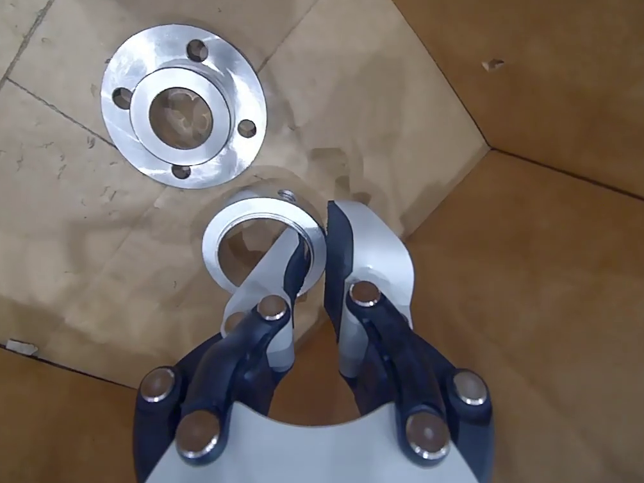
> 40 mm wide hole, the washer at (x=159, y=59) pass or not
nope
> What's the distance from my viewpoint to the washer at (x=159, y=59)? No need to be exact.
11 cm
